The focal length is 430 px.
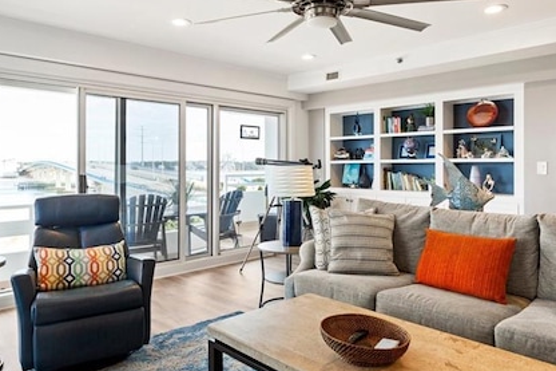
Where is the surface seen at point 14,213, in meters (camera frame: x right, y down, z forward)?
(-2.35, 0.24, 3.96)

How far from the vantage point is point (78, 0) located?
3220 millimetres

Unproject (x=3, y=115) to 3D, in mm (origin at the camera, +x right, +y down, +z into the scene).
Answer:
(-2402, -617, 3829)

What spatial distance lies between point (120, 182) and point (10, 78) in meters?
1.40

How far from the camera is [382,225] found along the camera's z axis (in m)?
3.10

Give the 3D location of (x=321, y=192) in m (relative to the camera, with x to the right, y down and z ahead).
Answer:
(0.45, 0.06, 4.44)

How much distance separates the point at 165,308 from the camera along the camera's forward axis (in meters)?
3.80

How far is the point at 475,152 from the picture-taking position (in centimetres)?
490

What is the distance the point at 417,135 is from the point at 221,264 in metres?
2.91

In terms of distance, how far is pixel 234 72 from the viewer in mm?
5346

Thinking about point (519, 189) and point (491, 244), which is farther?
point (519, 189)

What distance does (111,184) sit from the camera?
4535 millimetres

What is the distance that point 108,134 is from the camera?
14.8 ft

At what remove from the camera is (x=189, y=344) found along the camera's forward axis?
9.90 feet

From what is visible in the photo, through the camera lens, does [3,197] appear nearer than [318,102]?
Yes

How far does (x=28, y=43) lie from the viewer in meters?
3.76

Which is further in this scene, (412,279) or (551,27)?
(551,27)

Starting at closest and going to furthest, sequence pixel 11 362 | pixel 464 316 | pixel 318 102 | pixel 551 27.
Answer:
pixel 464 316 < pixel 11 362 < pixel 551 27 < pixel 318 102

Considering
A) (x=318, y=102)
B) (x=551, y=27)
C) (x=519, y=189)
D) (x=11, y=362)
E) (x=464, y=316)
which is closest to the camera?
(x=464, y=316)

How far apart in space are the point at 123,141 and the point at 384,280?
3.11 meters

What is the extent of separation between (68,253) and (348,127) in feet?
14.2

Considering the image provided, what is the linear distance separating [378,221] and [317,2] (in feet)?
5.32

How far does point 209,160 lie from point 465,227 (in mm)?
3334
